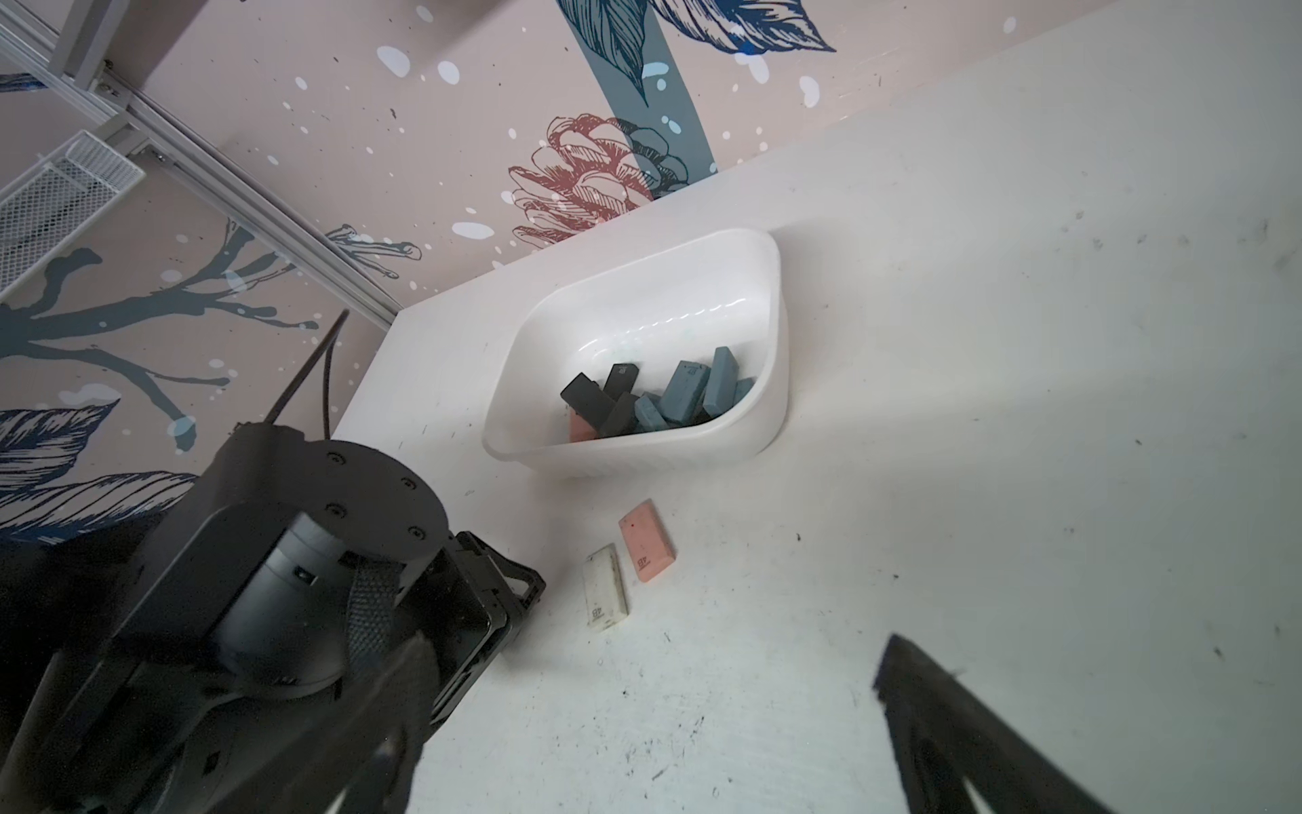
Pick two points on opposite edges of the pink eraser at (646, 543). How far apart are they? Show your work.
Actual span: about 4.5 cm
Edges: (632, 510), (659, 572)
Span in the image = sqrt((659 - 632)^2 + (572 - 510)^2) = 68 px
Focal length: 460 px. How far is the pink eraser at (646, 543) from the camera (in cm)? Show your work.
Distance = focal length * actual span / span in the image = 460 * 4.5 / 68 = 30.4 cm
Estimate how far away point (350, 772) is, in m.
0.070
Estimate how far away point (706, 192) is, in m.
0.494
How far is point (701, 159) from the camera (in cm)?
53.4
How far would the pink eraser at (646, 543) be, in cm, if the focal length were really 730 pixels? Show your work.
Distance = focal length * actual span / span in the image = 730 * 4.5 / 68 = 48.3 cm
